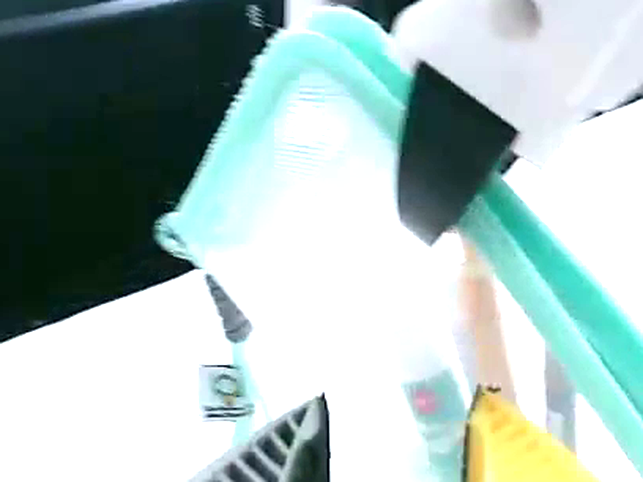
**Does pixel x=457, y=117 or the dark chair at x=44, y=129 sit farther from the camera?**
dark chair at x=44, y=129

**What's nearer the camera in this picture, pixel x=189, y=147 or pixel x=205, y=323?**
pixel x=205, y=323

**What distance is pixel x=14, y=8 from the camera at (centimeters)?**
74

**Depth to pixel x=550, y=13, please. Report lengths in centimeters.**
12

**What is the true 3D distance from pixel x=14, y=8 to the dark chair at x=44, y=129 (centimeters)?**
14

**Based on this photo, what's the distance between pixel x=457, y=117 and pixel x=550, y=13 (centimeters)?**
3

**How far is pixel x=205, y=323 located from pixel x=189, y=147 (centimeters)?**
38

